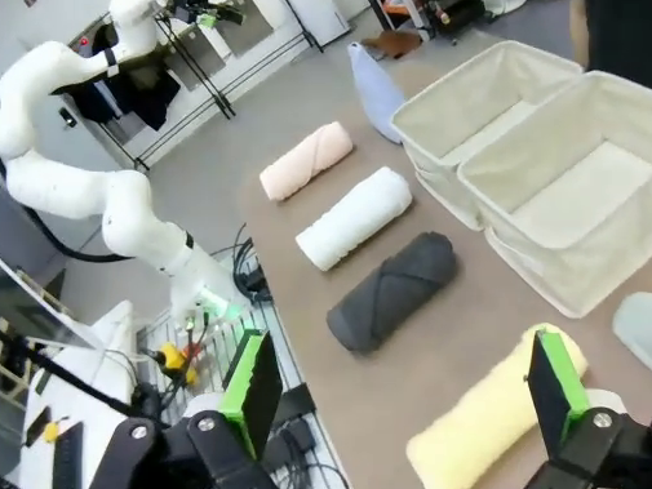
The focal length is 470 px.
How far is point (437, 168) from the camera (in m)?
0.692
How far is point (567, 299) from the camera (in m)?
0.543
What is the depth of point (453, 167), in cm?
64.2
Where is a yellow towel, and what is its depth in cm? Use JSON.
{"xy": [455, 450], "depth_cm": 44.1}
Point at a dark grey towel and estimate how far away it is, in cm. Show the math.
Pixel: (407, 280)
Endpoints: (340, 341), (449, 241)
Size in pixels = sqrt((449 - 340)^2 + (341 - 241)^2) = 148 px
Physical size: about 20.9 cm
Depth = focal length * physical size / size in pixels = 470 * 20.9 / 148 = 66.4 cm
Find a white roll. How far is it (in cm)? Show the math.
Pixel: (381, 199)
Endpoints: (306, 255), (405, 179)
Size in pixels = sqrt((405 - 306)^2 + (255 - 179)^2) = 125 px
Physical size: about 21.2 cm
Depth = focal length * physical size / size in pixels = 470 * 21.2 / 125 = 79.7 cm
